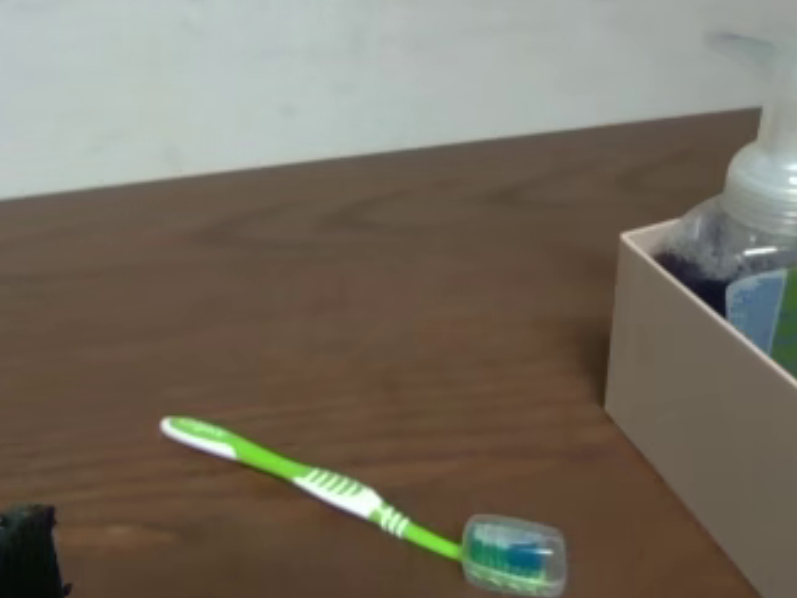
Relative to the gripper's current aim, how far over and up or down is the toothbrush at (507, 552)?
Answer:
30 mm right and 143 mm down should do it.
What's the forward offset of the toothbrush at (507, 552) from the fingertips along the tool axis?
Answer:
Roughly 134 mm ahead of the tips.
